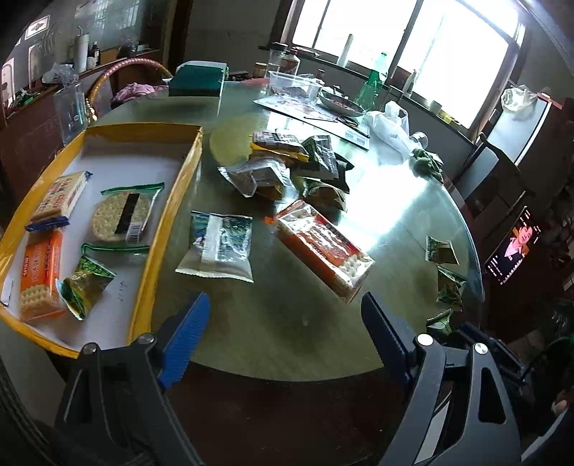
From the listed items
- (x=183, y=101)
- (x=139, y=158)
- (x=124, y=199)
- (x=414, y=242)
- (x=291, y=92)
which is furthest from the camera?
(x=291, y=92)

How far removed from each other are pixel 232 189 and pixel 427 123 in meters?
1.627

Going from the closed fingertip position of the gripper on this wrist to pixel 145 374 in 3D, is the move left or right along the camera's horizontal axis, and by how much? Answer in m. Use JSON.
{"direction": "left", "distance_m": 0.044}

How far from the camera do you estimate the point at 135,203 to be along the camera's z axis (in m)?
0.191

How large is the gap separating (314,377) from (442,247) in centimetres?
26.0

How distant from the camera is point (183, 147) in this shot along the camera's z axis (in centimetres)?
28.2

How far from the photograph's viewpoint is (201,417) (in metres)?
0.130

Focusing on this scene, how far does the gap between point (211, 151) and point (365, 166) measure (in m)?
0.305

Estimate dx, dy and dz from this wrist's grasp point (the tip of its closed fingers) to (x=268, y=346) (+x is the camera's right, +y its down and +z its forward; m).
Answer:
(-0.015, 0.069, 0.060)

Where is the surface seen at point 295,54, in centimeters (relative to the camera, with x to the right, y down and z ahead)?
(4.3, -71.8, 65.1)

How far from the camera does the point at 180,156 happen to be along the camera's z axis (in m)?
0.274

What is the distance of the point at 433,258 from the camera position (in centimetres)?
28.1

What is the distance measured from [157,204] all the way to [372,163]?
43.0 centimetres

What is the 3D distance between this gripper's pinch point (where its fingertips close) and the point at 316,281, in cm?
12.5

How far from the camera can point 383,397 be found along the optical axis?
6.80 inches

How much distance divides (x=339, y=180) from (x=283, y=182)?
0.100 m

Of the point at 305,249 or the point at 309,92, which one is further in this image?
the point at 309,92

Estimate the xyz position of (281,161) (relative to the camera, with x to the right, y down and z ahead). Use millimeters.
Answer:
(-3, -95, 269)

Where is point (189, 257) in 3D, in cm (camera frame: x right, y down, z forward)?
(-8.2, 1.8, 17.7)

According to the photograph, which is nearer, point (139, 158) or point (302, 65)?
point (139, 158)

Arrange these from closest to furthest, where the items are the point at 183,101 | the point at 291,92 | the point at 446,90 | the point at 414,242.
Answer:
the point at 414,242
the point at 183,101
the point at 291,92
the point at 446,90

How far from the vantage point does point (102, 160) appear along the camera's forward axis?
0.754 ft

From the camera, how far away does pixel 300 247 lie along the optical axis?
218 mm

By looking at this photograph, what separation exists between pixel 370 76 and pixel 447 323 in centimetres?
88.4

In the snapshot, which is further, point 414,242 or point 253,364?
point 414,242

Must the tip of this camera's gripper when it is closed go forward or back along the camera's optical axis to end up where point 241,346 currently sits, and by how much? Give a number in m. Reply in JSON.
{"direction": "forward", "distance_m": 0.055}

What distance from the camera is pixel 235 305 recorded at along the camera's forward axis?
208 millimetres
